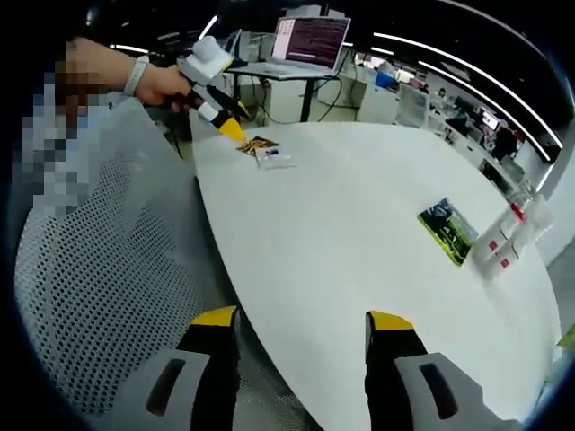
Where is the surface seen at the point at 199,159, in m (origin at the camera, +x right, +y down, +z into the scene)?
(-0.180, -0.118, 0.294)

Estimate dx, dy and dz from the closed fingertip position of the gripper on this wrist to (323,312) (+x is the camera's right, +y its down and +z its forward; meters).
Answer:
(0.011, 0.028, 0.038)

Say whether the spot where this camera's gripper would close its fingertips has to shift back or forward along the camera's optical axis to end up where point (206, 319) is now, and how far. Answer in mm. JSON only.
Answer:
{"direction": "back", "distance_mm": 44}

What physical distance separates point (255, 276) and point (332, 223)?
0.117 m

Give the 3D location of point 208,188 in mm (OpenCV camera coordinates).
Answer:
(-132, -53, 250)

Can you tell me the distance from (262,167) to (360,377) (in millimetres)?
311

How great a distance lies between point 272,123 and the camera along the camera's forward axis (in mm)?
1738

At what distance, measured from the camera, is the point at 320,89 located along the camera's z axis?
2.923m

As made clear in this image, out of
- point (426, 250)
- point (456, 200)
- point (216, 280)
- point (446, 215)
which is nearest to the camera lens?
point (216, 280)

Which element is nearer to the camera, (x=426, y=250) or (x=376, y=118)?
(x=426, y=250)

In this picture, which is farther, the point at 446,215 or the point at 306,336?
the point at 446,215

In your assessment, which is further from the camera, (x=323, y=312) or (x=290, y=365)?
(x=323, y=312)

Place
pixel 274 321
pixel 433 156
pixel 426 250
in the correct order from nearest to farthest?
pixel 274 321 → pixel 426 250 → pixel 433 156

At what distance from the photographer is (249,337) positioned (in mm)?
144

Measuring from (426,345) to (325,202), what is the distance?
228mm

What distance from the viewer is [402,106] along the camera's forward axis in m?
1.505

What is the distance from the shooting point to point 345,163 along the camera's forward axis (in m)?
0.340

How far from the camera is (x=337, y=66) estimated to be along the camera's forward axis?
471 millimetres

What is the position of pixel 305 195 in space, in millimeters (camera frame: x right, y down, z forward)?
(7, -41, 265)

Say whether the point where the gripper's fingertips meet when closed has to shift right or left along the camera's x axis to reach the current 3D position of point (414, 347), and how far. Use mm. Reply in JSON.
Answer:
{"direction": "right", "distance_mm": 40}

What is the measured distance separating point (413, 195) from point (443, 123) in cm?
235.6

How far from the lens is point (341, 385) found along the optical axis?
12.0 centimetres

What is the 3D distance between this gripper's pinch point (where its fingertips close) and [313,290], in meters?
0.053

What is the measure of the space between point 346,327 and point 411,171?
1.274 feet

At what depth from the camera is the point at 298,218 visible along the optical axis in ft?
0.774

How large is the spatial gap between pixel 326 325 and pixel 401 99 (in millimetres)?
2195

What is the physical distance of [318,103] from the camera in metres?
3.041
